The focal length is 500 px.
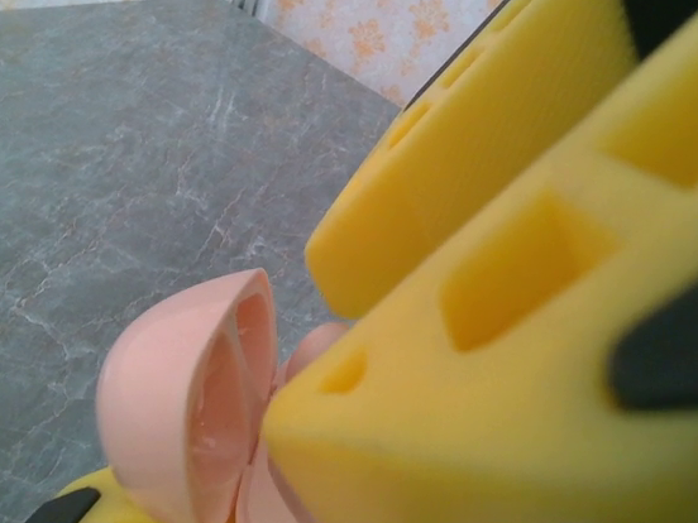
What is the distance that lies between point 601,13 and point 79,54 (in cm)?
51.2

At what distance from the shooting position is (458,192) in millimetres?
76

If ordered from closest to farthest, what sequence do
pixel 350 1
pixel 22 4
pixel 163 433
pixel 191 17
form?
pixel 163 433 < pixel 22 4 < pixel 191 17 < pixel 350 1

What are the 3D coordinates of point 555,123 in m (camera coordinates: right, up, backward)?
(0.030, 0.020, -0.073)

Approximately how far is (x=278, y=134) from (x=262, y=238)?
15.6 cm

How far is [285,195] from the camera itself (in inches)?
16.41

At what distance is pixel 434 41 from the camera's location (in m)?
0.635

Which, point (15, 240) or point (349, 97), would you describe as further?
point (349, 97)

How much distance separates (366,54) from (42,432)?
61.5 cm

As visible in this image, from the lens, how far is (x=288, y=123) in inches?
19.88

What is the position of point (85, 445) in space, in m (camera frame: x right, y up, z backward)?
(-0.124, -0.086, -0.227)

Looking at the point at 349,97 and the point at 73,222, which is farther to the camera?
the point at 349,97

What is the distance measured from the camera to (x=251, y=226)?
374 mm

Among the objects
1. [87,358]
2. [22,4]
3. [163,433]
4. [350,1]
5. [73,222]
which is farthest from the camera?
[350,1]

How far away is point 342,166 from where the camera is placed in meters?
0.484

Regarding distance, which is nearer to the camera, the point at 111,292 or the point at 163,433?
the point at 163,433

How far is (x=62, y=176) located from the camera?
34.0 cm

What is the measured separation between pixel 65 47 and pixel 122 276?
297 mm

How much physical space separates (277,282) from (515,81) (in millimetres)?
286

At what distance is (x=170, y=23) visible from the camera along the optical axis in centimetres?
57.3

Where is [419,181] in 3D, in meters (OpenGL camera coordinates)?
(0.011, 0.012, -0.076)

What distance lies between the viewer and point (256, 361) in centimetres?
7.5

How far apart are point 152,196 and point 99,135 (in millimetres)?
80
